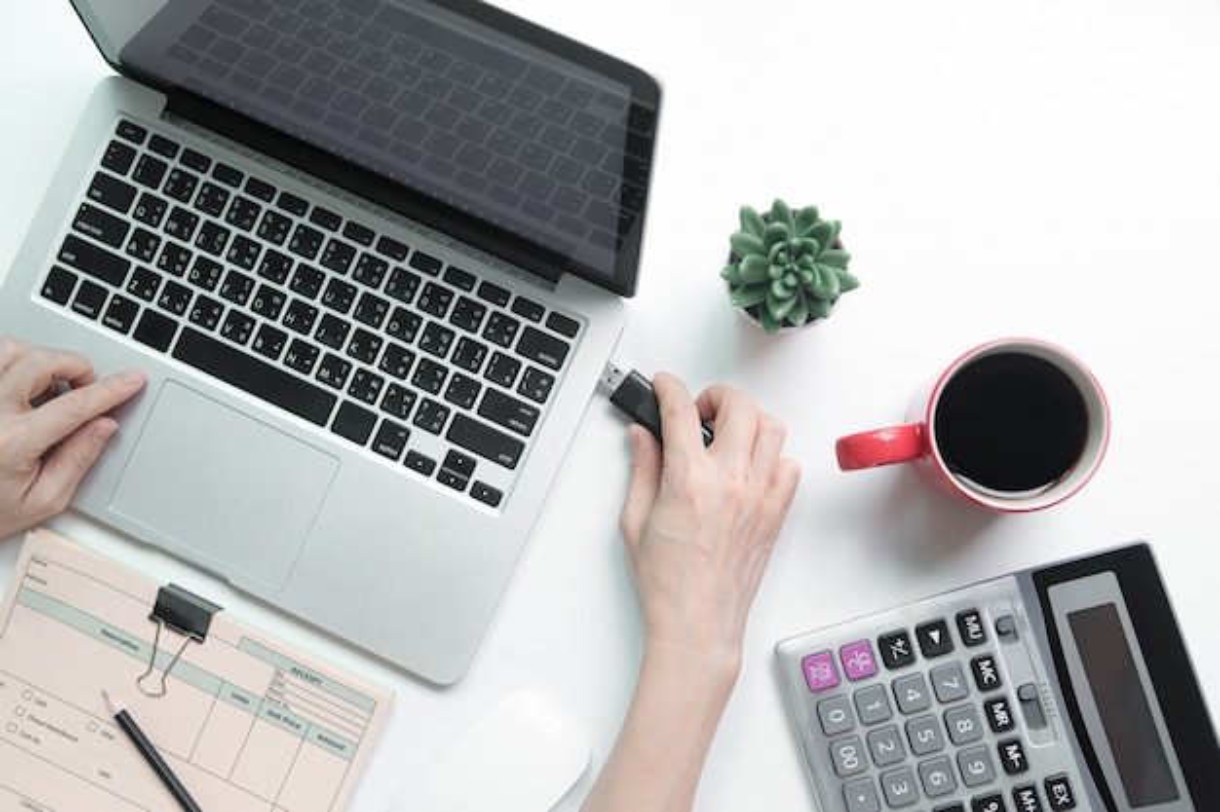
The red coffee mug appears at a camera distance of 842 millimetres.
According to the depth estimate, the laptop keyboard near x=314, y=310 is 865 millimetres from the camera.
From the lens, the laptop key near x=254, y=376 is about 865 millimetres away.
